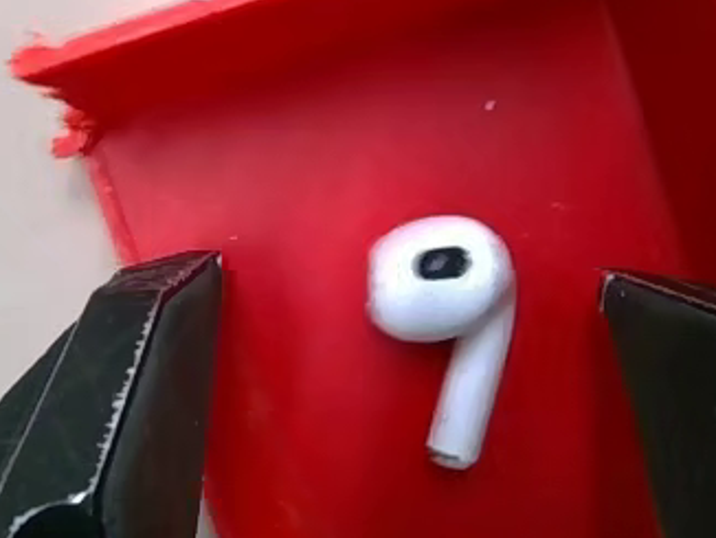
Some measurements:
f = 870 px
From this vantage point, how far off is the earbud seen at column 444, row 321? 3.9 in
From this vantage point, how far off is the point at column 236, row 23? 3.3 in
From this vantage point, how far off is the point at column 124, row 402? 2.6 in
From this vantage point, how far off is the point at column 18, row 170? 4.1 in
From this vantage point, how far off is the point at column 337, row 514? 4.2 in
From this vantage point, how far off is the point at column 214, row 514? 4.1 in
